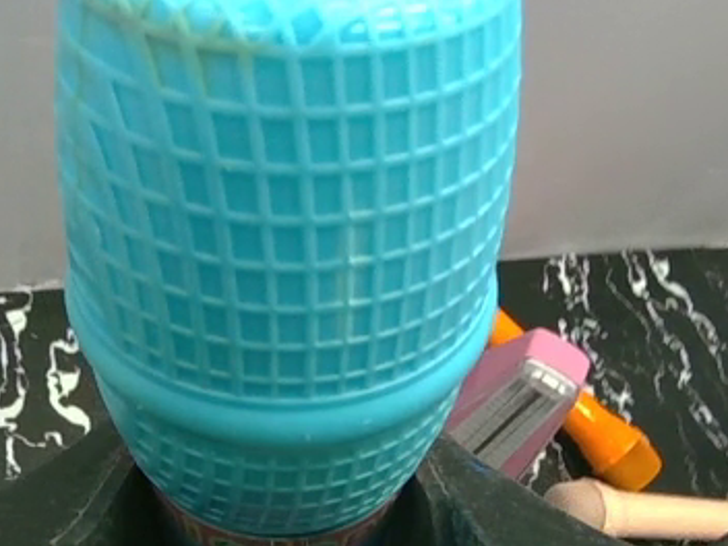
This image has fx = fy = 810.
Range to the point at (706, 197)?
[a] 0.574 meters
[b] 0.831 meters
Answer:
[b] 0.831 meters
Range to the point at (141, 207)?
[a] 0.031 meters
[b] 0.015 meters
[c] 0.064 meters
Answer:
[c] 0.064 meters
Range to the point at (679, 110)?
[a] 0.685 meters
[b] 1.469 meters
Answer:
[a] 0.685 meters
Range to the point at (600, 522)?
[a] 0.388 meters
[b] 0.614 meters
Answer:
[b] 0.614 meters
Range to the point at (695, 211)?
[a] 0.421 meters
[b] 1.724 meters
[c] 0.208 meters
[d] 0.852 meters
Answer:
[d] 0.852 meters
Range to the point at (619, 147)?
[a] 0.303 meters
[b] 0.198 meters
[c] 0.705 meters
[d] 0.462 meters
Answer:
[c] 0.705 meters
